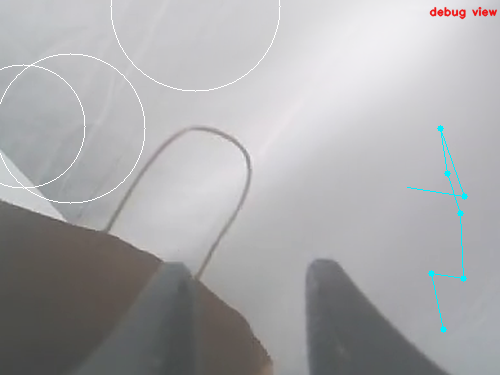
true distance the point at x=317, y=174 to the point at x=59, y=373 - 38.6 cm.
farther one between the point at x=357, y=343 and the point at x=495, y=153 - The point at x=495, y=153.
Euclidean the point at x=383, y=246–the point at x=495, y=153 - 15.7 cm.
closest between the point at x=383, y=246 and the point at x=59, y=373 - The point at x=59, y=373.
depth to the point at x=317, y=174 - 72.8 cm.
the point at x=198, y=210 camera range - 82.0 cm.
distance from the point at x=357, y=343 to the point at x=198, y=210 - 73.6 cm.
